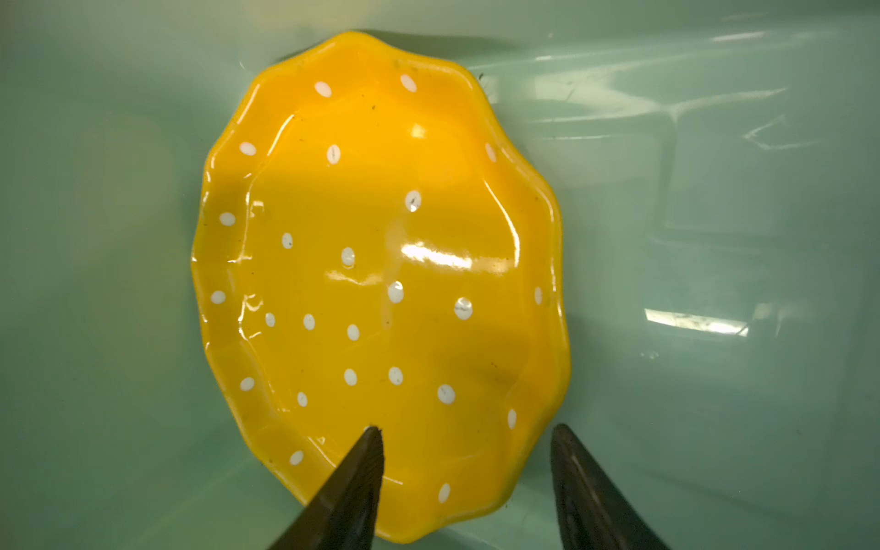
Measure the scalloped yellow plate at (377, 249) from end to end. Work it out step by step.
True size ≈ 18.5 cm
Opposite edges: (280, 63), (489, 511)
Size in the image = √((489 - 280)² + (511 - 63)²) = 494 px
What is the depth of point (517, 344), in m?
0.114
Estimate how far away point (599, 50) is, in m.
0.106
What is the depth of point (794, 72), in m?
0.089
